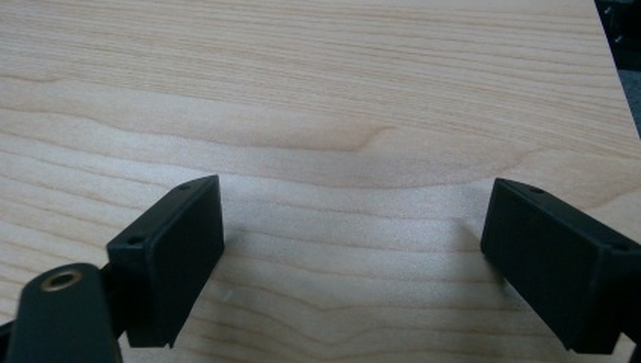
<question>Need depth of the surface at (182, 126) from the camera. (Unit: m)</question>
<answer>0.12 meters</answer>
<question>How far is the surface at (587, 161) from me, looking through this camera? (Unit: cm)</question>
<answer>12 centimeters</answer>
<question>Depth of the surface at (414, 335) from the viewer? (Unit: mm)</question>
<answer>90 millimeters</answer>
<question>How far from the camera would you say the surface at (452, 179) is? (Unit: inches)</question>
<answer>4 inches</answer>
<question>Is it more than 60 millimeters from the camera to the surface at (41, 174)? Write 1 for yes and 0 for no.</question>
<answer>1</answer>
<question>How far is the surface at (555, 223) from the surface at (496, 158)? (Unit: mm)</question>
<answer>55 millimeters</answer>
